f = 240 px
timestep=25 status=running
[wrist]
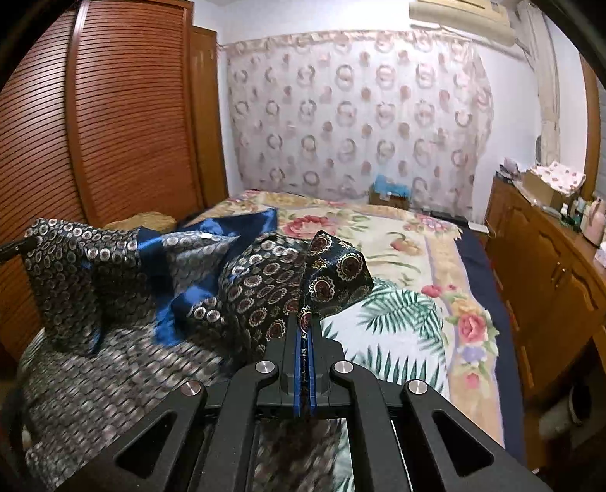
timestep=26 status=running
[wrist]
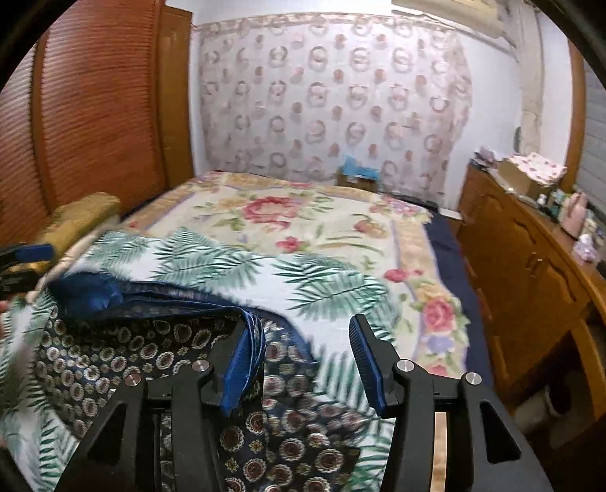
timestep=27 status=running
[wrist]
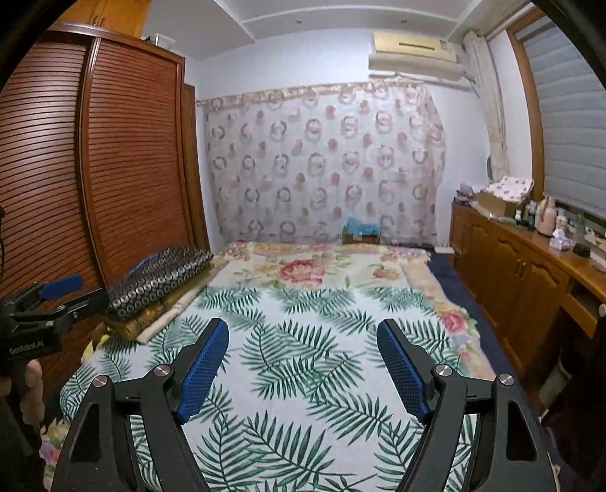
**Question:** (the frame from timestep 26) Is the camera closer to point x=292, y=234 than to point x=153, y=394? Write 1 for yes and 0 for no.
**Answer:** 0

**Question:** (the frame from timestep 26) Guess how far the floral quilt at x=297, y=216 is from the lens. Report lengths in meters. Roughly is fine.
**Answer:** Around 1.0 m.

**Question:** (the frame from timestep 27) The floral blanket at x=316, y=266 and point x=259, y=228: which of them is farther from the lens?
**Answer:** Point x=259, y=228.

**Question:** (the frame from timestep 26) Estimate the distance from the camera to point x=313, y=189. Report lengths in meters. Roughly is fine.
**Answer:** Around 1.3 m.

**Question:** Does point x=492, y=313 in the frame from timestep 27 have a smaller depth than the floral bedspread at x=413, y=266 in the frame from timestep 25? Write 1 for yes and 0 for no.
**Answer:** 0

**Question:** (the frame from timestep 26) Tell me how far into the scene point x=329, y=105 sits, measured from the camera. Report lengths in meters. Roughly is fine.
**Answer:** Around 1.7 m.

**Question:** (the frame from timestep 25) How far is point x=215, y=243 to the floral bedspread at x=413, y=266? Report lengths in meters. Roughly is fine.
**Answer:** Around 0.8 m.

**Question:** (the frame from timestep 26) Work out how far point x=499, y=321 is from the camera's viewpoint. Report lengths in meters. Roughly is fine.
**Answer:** Around 1.0 m.

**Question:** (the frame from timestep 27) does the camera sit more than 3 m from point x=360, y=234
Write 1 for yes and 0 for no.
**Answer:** 0

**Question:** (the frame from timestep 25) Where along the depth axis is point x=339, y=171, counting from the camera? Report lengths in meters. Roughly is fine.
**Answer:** Around 2.0 m.

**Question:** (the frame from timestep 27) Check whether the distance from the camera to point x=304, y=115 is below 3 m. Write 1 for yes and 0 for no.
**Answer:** 1

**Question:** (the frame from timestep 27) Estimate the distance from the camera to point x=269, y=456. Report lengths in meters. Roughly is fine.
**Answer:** Around 0.2 m.

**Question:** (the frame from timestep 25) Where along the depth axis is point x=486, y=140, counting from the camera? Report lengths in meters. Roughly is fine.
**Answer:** Around 1.4 m.

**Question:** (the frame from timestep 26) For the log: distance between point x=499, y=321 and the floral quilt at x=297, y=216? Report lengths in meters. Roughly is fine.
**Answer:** Around 1.2 m.

